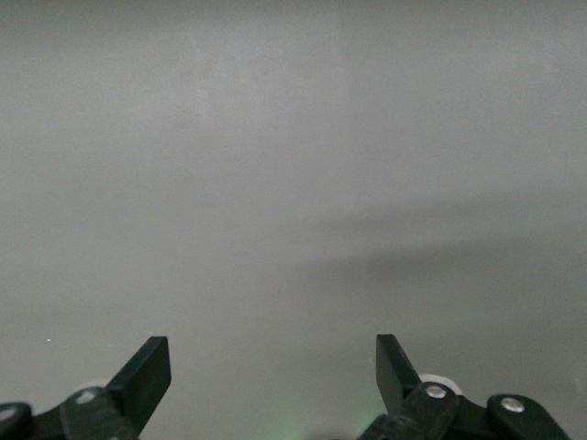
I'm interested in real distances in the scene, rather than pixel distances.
Now find how far the point at (403,335) is from the point at (191,356). Round it. Write numbers in words.
Thirty-seven centimetres.
So how far away from us is the point at (191,356) in this picture? Round it. Write numbers in words.
Sixty-three centimetres.
Estimate the camera's range to the point at (403,335). Round it. Write numbers in words.
Sixty-one centimetres.
Please report the distance between the lens and the point at (127,173). Round it. Write numbers in words.
Fifty-six centimetres.
